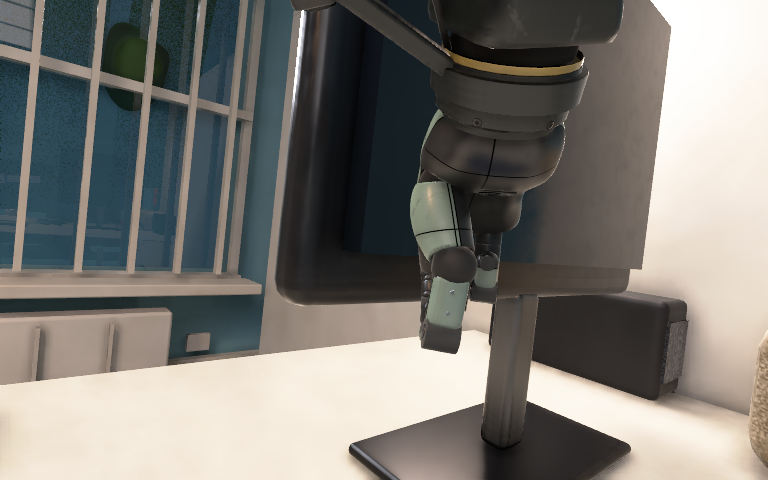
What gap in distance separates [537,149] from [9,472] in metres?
0.56

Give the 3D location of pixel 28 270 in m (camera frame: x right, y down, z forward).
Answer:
(-1.677, 0.144, 1.961)

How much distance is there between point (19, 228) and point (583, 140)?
2.23m

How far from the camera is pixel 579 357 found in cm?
92.2

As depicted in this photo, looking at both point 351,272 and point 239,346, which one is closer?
point 351,272

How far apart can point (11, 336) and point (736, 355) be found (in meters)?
2.47

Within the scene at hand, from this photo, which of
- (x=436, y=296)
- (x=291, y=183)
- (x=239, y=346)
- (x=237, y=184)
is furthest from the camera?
(x=239, y=346)

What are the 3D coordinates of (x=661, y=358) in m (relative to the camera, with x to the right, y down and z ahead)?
(0.541, 0.231, 0.810)

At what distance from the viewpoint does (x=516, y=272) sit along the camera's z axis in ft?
1.66

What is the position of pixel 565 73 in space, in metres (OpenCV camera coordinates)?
(0.070, -0.064, 0.160)

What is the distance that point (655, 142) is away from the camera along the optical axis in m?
0.70

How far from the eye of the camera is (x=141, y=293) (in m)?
2.02

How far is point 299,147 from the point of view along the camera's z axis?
1.060 ft

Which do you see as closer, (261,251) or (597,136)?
(597,136)

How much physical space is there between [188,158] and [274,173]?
0.66 meters

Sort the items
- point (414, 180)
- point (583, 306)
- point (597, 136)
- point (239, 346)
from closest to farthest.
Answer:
point (414, 180), point (597, 136), point (583, 306), point (239, 346)

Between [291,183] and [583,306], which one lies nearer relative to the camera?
[291,183]

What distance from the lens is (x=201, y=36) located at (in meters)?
2.20

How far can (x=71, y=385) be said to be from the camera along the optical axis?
61.8 cm

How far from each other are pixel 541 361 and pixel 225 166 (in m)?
2.00

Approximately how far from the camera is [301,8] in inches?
6.03

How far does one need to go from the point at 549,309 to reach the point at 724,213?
397mm

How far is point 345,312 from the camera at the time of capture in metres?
1.83
